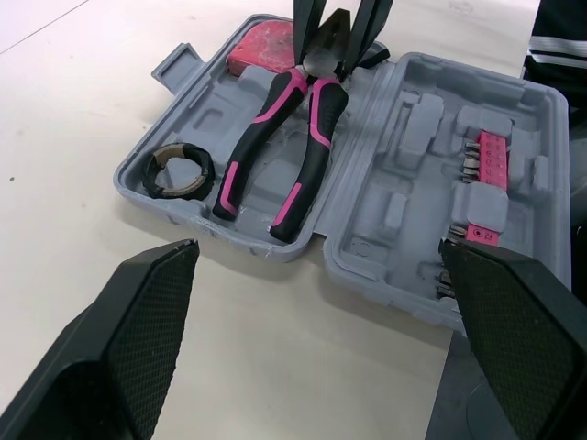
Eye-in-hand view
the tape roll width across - 1.7in
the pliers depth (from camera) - 8.1in
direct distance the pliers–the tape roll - 3.8in
